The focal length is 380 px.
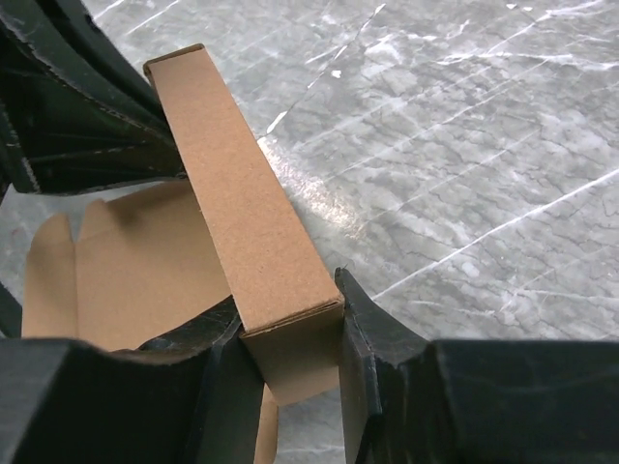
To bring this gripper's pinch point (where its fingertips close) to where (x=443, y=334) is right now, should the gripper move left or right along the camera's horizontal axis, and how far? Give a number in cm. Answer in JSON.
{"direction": "right", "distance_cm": 7.6}

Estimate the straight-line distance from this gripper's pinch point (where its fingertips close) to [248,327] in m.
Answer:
0.061

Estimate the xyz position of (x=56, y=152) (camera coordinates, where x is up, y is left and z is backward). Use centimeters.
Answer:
(3.4, 11.3, -16.4)

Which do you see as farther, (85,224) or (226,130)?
(85,224)

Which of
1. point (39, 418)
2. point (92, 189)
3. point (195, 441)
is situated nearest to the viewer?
point (39, 418)

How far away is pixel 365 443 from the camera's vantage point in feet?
0.220

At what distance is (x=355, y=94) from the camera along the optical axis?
249mm

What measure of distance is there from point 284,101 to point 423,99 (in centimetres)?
9.0

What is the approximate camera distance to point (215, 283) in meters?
0.197

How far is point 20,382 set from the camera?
0.105 ft

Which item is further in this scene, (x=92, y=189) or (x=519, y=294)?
(x=519, y=294)

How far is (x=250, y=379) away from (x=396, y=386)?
0.059m

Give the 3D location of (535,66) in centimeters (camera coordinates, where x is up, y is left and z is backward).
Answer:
(10.3, -13.7, -23.7)

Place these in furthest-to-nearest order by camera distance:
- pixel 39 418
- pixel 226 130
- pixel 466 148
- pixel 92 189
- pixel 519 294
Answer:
pixel 466 148 → pixel 519 294 → pixel 92 189 → pixel 226 130 → pixel 39 418

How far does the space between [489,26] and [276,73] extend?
0.144 meters

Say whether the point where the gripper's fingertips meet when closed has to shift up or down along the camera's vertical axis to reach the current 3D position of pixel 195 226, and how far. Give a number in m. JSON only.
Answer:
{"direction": "up", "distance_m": 0.020}

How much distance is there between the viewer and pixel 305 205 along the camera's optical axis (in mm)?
238

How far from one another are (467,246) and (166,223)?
0.178 meters

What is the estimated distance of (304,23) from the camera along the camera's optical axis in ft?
0.868

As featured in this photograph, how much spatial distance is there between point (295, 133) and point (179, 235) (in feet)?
0.319

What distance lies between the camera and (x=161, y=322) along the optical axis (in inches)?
7.52

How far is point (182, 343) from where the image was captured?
0.253ft

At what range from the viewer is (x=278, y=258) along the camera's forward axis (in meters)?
0.103

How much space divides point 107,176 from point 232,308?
125 mm

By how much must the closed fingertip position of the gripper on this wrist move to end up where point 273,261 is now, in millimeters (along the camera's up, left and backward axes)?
(10, 6, 47)

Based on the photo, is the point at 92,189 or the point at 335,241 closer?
the point at 92,189

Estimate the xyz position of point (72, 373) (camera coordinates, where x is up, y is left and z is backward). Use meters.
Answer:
(-0.013, 0.022, -0.033)
